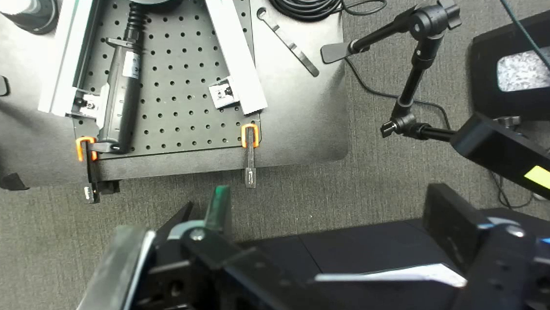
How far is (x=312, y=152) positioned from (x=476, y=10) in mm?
1288

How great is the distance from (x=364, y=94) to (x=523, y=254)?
4.634ft

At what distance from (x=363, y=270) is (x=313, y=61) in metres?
0.640

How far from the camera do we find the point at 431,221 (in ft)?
0.514

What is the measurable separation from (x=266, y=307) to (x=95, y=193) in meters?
0.619

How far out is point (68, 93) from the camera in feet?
1.829

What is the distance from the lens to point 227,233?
132 millimetres

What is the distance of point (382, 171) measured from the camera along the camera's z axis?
1483 mm

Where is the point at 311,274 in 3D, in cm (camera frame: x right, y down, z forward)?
(10.5, 34.5, 102.6)

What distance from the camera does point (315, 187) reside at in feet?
4.778

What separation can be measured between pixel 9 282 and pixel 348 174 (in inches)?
54.20

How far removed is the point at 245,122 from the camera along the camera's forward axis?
621 mm

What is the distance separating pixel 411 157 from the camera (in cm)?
149.3

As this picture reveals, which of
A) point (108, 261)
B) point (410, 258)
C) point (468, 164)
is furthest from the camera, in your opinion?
point (468, 164)

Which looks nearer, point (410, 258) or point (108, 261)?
point (108, 261)

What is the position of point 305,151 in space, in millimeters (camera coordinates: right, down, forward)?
(55, -7, 642)

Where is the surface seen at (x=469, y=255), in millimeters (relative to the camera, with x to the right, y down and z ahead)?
(69, 36, 128)

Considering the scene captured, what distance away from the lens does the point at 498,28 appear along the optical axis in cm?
151.5

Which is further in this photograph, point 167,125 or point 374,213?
point 374,213

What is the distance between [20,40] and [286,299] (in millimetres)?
682

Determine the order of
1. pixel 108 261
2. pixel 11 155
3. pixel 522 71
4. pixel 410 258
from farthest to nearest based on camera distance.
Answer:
pixel 522 71 → pixel 410 258 → pixel 11 155 → pixel 108 261

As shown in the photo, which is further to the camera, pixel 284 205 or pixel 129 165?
pixel 284 205

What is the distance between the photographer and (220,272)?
0.092 metres
